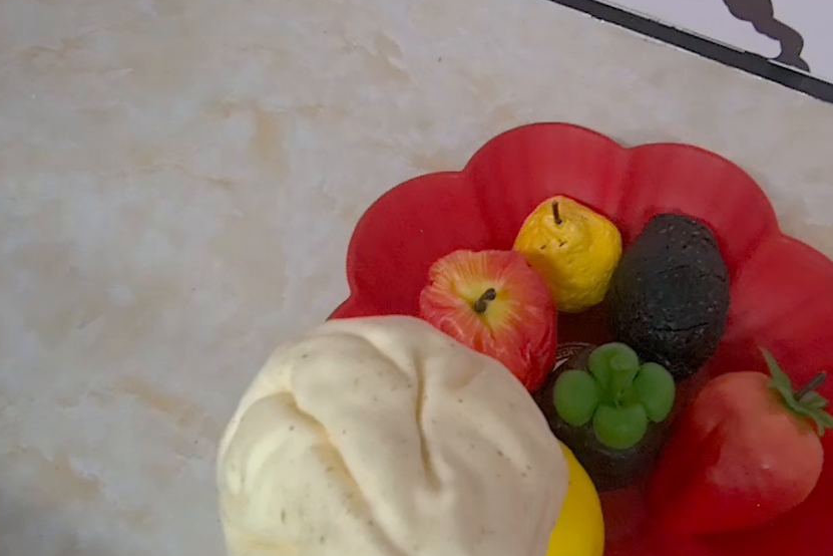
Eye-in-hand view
1. If air were blown at the green calyx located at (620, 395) from the outside inward toward the photo's middle, which way would the green calyx be pushed, right or left?
left
2. Turn this picture through a half turn: is the green calyx then on the left or right of it?
left
3. Scanning the photo from its left edge to its right, does the centre come after or before the lemon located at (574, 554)?
before
